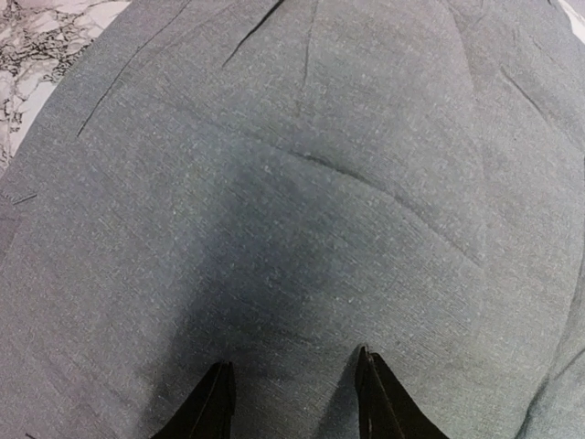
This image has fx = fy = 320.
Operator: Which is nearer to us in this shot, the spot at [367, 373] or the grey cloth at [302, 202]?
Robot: The spot at [367, 373].
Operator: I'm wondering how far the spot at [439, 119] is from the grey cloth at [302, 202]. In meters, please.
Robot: ~0.076 meters.
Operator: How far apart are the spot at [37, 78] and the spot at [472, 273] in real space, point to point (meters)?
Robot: ~0.230 meters.
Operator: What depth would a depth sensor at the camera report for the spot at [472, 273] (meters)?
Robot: ~0.112 meters.
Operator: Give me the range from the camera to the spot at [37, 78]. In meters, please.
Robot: ~0.120 meters.
